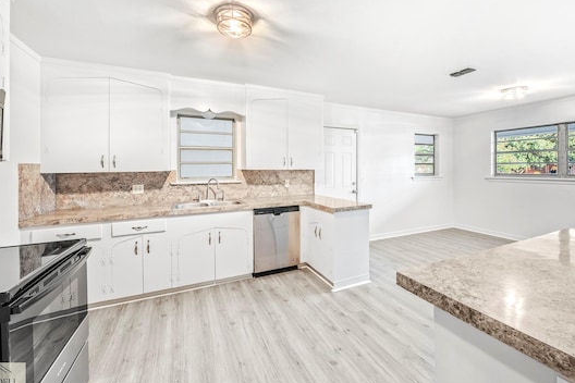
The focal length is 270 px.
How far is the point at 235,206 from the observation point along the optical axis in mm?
3305

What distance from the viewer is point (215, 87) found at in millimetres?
3493

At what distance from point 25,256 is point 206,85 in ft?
8.55

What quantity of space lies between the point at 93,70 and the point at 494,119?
6314 mm

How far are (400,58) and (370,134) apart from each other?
2.37 m

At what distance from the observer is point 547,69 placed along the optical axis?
8.94 feet

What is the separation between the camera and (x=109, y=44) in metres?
2.44

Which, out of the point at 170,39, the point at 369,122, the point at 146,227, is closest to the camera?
the point at 170,39

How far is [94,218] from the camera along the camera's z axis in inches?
107

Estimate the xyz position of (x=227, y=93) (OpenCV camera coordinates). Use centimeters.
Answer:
(-78, -132, 356)

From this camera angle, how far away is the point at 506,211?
4750 millimetres

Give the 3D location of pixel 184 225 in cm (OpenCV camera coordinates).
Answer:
(-111, 36, 307)

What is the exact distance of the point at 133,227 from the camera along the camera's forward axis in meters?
2.86

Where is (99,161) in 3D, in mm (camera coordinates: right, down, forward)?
(-1961, -331, 2974)

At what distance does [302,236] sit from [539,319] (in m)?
3.04

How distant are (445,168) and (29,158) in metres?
6.63

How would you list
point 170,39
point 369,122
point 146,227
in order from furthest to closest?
point 369,122, point 146,227, point 170,39

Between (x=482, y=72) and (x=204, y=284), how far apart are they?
4.04 metres

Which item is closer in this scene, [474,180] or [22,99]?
[22,99]

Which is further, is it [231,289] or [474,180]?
[474,180]

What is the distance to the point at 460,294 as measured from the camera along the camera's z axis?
0.79 meters

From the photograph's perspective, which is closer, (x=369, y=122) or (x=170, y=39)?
(x=170, y=39)

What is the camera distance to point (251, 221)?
11.1 ft
